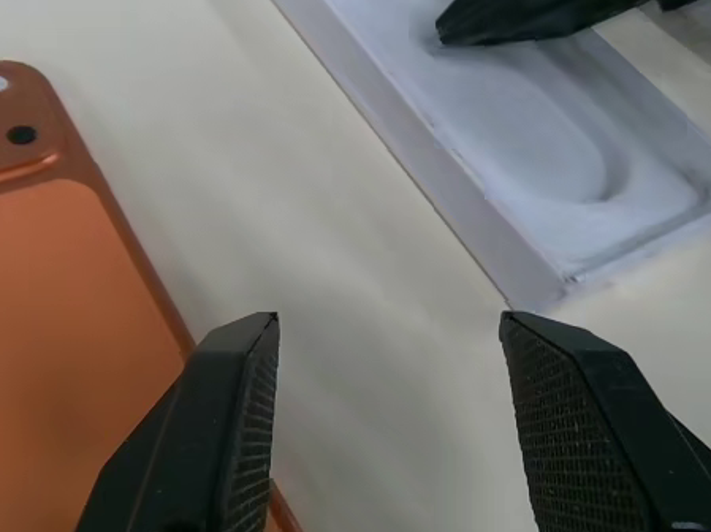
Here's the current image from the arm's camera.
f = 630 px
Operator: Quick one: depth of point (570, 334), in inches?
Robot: Estimated at 3.4 in.
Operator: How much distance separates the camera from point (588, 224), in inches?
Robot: 7.8 in, roughly.
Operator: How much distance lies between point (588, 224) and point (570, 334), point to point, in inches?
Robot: Just about 4.8 in.
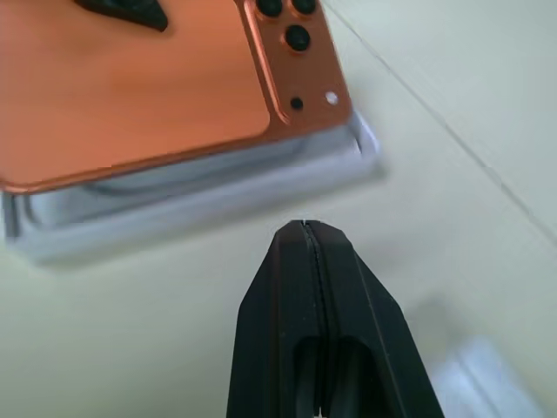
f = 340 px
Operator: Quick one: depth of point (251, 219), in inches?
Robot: Estimated at 7.1 in.
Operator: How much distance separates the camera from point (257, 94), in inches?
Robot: 6.4 in, roughly.
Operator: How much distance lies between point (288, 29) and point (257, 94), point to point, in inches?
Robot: Just about 1.5 in.
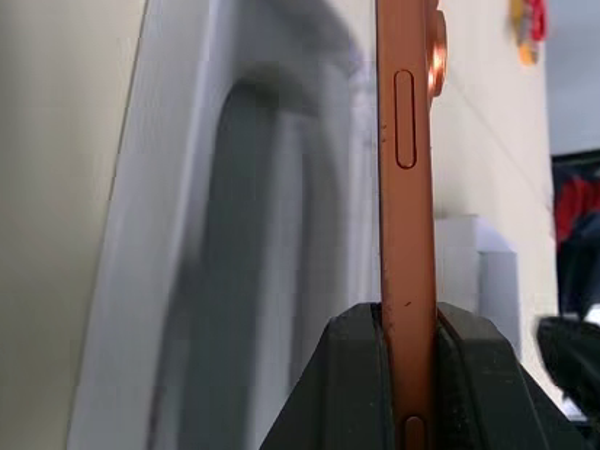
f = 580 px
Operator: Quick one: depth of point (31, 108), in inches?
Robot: Estimated at 4.2 in.
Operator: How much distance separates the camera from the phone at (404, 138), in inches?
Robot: 3.5 in, roughly.
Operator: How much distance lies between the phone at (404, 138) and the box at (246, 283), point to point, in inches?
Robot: Just about 2.9 in.
